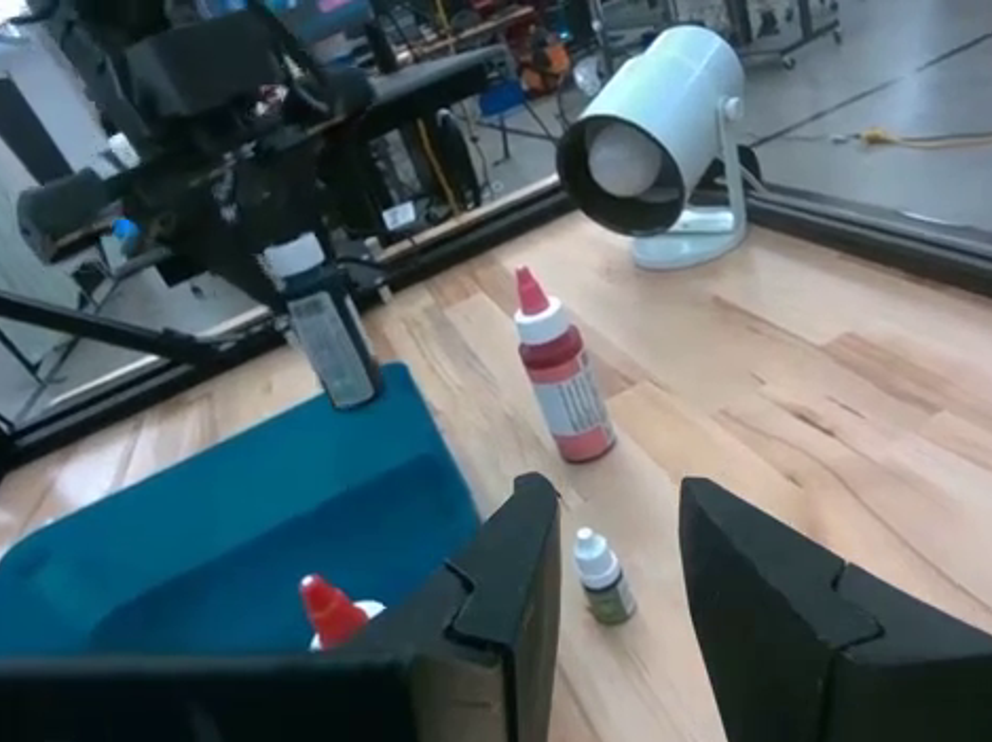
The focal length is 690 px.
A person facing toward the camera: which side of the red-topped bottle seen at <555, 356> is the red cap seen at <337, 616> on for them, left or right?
right
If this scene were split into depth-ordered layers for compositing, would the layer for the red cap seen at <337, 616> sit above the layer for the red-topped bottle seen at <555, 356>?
yes
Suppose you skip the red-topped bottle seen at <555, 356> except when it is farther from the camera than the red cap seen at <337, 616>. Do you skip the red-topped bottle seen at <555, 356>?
no
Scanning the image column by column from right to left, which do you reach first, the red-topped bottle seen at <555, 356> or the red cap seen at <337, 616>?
the red-topped bottle
